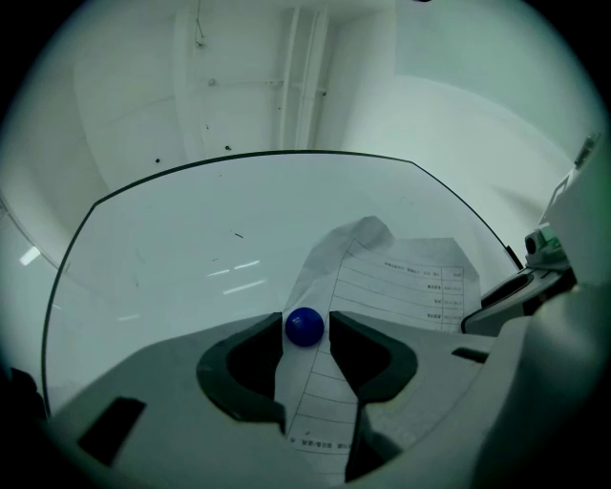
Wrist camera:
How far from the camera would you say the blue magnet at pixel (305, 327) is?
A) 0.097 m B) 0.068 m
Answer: A
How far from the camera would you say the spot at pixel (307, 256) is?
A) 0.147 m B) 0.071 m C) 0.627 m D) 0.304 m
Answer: A
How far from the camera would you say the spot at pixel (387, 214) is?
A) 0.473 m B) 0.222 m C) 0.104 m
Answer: B
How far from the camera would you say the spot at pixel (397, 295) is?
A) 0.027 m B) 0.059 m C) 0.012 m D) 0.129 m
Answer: D
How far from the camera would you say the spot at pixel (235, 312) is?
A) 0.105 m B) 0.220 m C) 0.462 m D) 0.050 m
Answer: A
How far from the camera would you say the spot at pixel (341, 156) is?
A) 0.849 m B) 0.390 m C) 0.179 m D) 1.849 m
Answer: B
